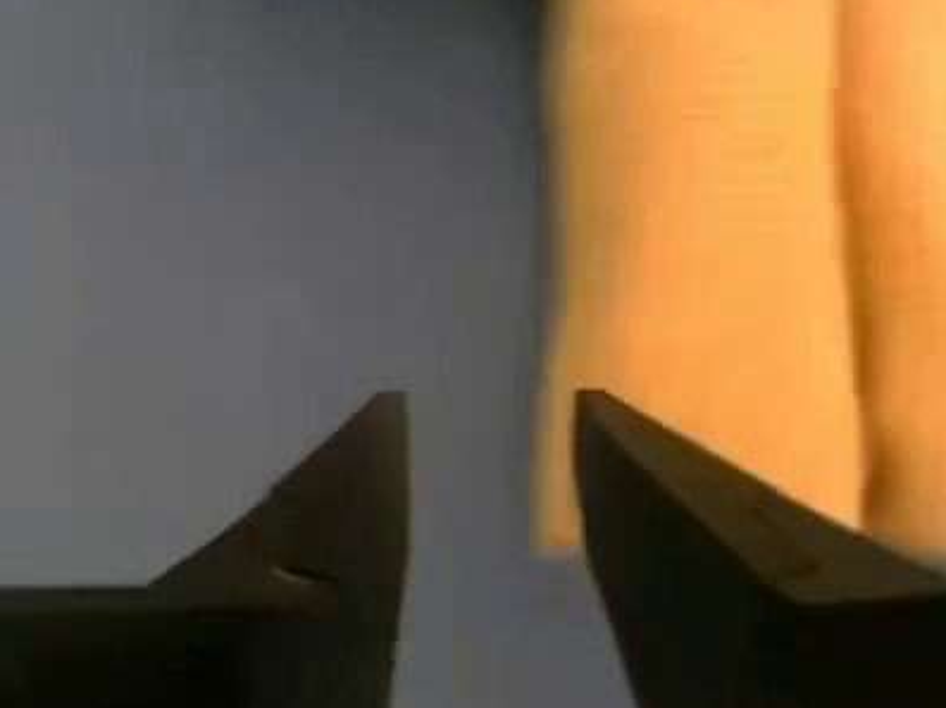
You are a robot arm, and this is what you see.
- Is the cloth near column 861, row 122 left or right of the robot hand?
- right
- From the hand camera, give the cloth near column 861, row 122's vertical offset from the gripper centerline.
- up 1.3 in
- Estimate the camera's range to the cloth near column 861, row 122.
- 6.1 in
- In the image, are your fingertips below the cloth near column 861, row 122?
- yes
